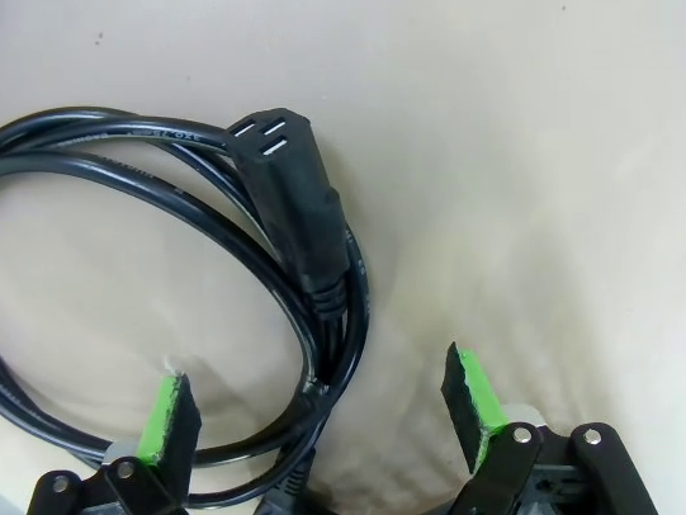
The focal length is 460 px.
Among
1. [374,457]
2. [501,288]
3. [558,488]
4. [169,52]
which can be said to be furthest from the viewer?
[374,457]

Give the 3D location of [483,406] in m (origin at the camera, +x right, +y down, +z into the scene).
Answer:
(0.036, 0.038, 0.110)

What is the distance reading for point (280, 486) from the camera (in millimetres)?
168

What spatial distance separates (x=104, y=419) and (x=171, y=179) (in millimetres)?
107

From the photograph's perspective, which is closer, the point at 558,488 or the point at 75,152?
the point at 558,488

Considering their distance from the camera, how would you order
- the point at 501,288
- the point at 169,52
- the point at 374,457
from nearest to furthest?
the point at 169,52 < the point at 501,288 < the point at 374,457

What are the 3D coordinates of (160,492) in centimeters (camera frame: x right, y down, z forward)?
(-3.8, 4.9, 8.2)

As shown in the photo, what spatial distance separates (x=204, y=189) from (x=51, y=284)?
0.224 feet

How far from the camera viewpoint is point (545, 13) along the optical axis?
11.5 cm

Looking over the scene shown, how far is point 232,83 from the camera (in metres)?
0.12

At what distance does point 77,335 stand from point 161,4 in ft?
0.38

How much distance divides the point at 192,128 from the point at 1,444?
0.19 metres

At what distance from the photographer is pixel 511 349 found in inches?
6.39

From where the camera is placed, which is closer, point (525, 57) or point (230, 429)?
point (525, 57)

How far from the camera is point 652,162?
5.37 inches

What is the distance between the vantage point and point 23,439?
6.60 inches

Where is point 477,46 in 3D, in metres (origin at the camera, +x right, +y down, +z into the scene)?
(0.039, -0.060, 0.119)

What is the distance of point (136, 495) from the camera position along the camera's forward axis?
0.266ft

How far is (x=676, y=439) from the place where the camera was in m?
0.20

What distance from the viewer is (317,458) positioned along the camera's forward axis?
0.18m

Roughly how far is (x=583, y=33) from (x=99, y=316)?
0.19 metres

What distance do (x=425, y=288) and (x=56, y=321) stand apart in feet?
0.43

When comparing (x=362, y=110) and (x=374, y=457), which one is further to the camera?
(x=374, y=457)
